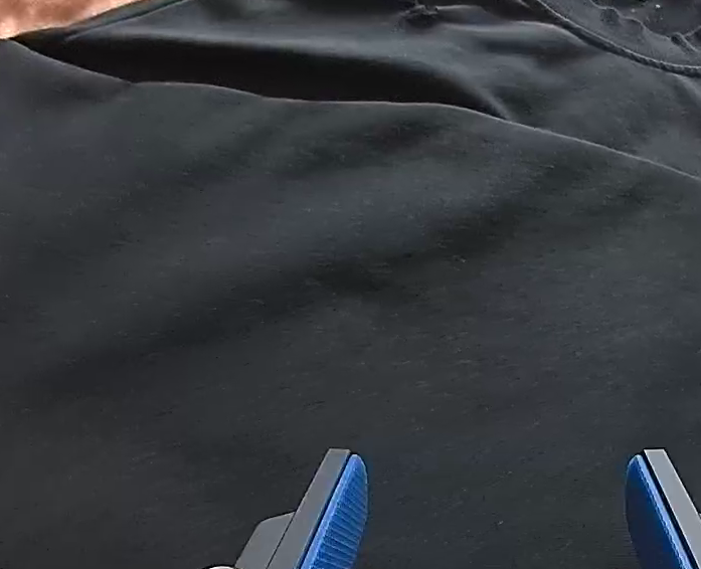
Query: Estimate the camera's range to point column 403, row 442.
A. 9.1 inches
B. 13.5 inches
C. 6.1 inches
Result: C
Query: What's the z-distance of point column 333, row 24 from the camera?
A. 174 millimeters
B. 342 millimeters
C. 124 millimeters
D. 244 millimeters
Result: D
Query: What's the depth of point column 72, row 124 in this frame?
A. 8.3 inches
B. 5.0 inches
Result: A
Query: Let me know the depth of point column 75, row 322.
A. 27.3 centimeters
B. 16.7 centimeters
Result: B
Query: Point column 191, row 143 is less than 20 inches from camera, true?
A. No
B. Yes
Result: B
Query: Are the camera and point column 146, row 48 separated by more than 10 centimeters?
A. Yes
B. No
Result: A
